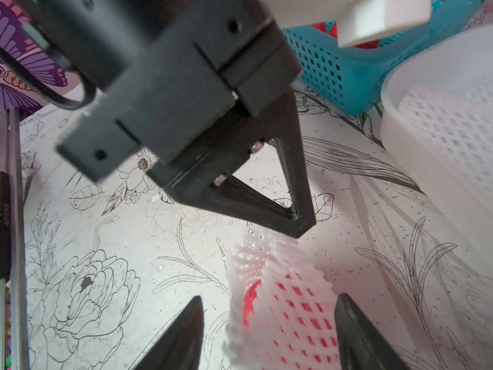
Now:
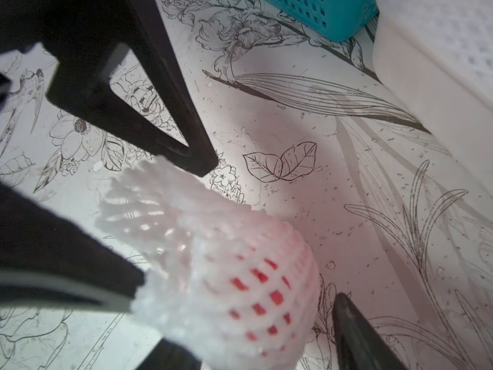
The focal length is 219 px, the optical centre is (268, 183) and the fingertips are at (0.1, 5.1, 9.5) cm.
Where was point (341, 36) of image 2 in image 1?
[356, 111]
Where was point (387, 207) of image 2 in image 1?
[390, 253]
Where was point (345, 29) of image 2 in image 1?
[359, 107]
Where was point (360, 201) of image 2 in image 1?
[368, 246]
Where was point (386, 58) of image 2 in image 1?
[390, 138]
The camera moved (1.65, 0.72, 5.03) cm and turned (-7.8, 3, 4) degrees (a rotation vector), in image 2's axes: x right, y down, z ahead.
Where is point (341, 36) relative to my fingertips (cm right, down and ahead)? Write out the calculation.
Same point in image 1: (356, 111)
Lens distortion: small, but non-square pixels can throw off triangulation
Depth by eye ≈ 21.1 cm
Right of the camera ≈ 7.0 cm
Down from the camera ≈ -13.3 cm
From the fingertips = (right, down, depth) - fingertips = (7.0, -13.3, 21.1) - (0.1, 5.1, 9.5) = (6.9, -18.4, 11.6) cm
Between the fingers? no
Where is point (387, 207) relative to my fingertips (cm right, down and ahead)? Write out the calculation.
Same point in image 1: (390, 253)
Lens distortion: small, but non-square pixels can throw off triangulation
Depth by eye ≈ 16.3 cm
Right of the camera = (x - centre x) × depth / focal length = (387 - 268) × 16.3 / 219 = 8.9 cm
Down from the camera = (y - centre y) × depth / focal length = (207 - 183) × 16.3 / 219 = 1.8 cm
From the fingertips = (right, down, depth) - fingertips = (8.9, 1.8, 16.3) - (0.1, 5.1, 9.5) = (8.8, -3.3, 6.8) cm
Between the fingers? no
